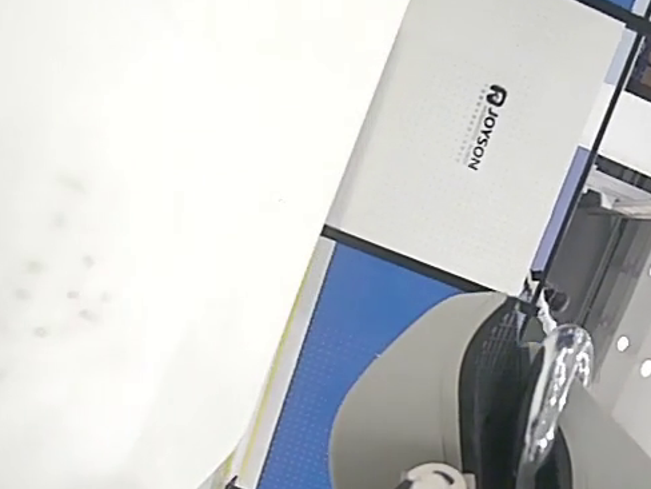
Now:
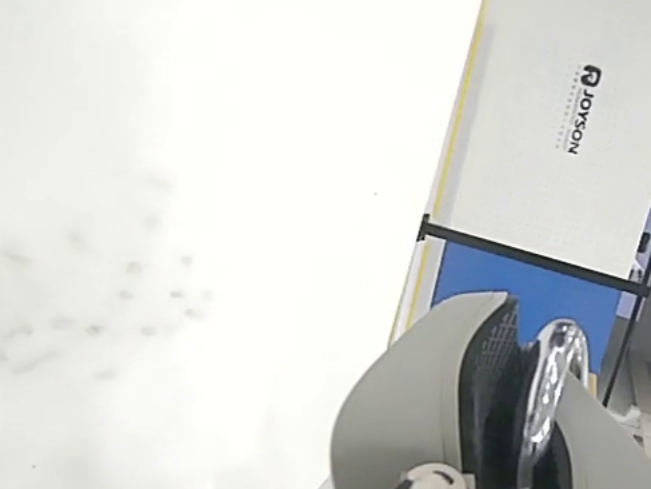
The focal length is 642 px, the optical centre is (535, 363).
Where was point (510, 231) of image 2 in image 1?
[405, 240]
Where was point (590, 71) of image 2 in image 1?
[496, 91]
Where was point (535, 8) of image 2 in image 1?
[447, 22]
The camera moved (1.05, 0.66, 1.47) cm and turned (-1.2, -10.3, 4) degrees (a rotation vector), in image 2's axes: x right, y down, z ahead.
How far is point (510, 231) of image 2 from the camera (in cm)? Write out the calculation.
In image 1: (405, 240)
Lens distortion: small
Corrected for the turn = (405, 240) rotated by (1.2, 10.3, -4) degrees = (513, 234)
Parallax in x = 513 - 510 = 3 px, too small to triangulate
Estimated depth ≈ 314.5 cm
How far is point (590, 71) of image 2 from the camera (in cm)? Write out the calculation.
In image 1: (496, 91)
Lens distortion: small
Corrected for the turn = (496, 91) rotated by (1.2, 10.3, -4) degrees = (592, 74)
Parallax in y = 74 - 71 = 3 px, too small to triangulate
Estimated depth ≈ 285.8 cm
